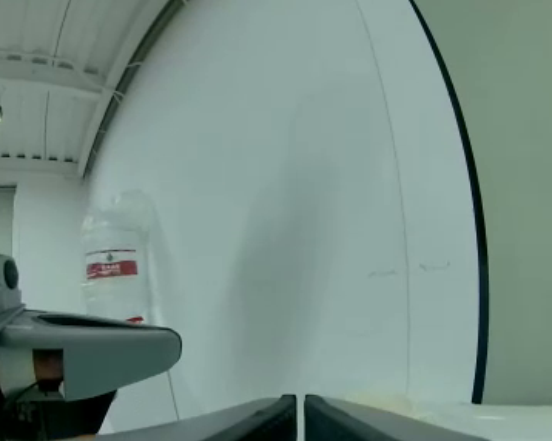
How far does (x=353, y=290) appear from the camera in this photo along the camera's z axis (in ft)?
1.082

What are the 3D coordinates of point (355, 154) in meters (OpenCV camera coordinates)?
(0.124, -0.108, 0.367)

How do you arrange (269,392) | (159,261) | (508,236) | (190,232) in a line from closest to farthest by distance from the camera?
(508,236)
(269,392)
(190,232)
(159,261)

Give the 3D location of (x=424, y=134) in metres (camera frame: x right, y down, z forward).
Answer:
(0.204, -0.131, 0.297)

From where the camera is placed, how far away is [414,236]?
0.284 meters

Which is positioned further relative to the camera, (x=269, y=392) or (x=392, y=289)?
(x=269, y=392)

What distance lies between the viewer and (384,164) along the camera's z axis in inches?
13.02

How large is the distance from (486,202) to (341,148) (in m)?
0.233

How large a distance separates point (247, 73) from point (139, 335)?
2.208ft

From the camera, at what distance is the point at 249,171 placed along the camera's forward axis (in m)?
0.536

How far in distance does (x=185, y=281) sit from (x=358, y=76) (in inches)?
26.73

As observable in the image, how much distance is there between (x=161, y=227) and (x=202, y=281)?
0.358m

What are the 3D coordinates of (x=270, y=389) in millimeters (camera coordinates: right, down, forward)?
(-18, 354, 409)

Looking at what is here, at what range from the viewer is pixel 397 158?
0.320 m

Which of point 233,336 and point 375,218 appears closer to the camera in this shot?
point 375,218

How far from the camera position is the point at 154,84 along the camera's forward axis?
1.215m

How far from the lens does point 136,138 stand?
128.9 centimetres

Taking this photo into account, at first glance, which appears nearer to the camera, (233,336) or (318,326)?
(318,326)

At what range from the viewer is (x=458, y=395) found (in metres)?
0.193

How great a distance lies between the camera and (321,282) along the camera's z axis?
0.370 meters

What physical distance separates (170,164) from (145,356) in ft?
2.807

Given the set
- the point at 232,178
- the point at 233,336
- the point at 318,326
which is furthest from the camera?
the point at 232,178

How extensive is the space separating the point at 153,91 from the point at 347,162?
1.296 metres
